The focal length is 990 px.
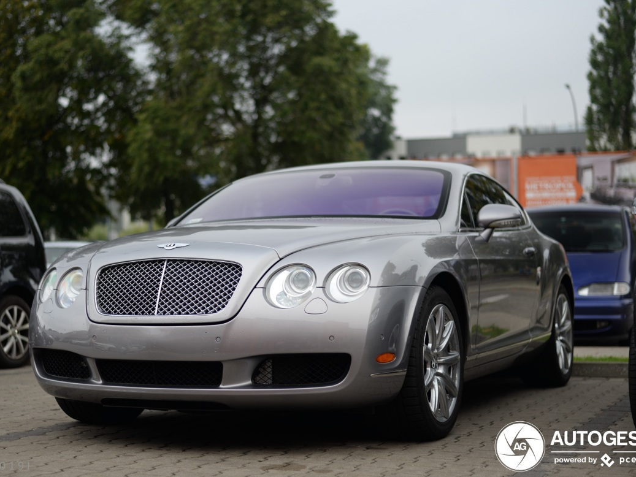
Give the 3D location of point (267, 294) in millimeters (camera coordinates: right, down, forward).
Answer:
(-236, 263, 4660)

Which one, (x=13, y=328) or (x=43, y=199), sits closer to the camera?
(x=13, y=328)

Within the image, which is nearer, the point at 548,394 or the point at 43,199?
the point at 548,394

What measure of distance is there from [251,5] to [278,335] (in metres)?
31.7

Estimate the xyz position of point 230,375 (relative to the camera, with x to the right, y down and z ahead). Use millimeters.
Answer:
(-411, 647, 4683)

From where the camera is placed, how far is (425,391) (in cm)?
501

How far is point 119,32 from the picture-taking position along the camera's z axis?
37.6 meters

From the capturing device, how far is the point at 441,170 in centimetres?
646

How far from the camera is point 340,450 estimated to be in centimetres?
491

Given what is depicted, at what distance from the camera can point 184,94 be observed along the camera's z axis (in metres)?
34.9

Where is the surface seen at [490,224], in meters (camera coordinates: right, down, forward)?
(1.05, -0.09, 6.11)

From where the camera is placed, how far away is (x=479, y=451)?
16.3 ft

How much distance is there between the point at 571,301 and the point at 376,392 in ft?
12.6

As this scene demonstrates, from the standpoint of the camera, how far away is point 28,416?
611 cm

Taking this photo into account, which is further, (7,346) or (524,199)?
(524,199)

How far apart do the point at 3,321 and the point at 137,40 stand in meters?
29.8

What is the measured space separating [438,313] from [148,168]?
29.8 metres

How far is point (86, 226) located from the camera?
3758 centimetres

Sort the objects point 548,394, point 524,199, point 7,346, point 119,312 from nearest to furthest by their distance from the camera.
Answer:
point 119,312, point 548,394, point 7,346, point 524,199

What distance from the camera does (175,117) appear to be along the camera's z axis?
34.4 m

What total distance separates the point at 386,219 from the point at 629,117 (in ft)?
136

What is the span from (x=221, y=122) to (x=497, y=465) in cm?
3134

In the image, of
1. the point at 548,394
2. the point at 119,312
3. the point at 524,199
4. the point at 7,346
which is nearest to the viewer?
the point at 119,312
